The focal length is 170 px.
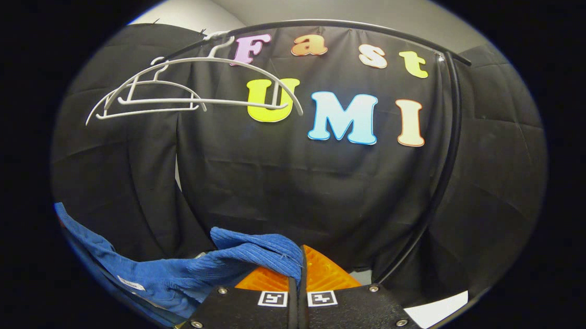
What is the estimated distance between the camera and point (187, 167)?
1.02 metres

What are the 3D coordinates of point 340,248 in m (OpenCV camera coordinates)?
(0.300, 0.603, 0.906)

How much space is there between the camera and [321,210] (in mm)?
874

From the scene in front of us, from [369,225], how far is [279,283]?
0.96m

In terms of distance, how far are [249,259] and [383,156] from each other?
0.87m

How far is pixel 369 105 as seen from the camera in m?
0.78

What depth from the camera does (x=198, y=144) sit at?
3.226 feet

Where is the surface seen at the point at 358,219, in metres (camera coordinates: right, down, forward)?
(0.371, 0.355, 0.852)

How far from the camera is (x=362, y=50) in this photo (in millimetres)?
738

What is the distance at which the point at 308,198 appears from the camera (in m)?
0.88

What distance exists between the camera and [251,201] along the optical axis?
3.097 feet

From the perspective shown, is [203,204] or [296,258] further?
[203,204]

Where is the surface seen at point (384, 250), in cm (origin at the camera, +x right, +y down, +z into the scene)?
(61.4, 64.8, 86.2)

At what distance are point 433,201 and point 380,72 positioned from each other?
0.89m

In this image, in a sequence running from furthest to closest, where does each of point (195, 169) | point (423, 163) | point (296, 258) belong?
point (195, 169) > point (423, 163) > point (296, 258)

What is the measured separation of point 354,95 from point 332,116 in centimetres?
18.9

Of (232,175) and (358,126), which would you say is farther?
(232,175)

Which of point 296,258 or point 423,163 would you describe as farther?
point 423,163

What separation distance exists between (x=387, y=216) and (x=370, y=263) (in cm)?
51.7

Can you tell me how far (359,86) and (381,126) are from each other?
28.1cm

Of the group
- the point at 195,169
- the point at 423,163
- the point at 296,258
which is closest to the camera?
the point at 296,258

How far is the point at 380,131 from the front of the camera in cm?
78.1

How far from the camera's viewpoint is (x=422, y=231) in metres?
0.71
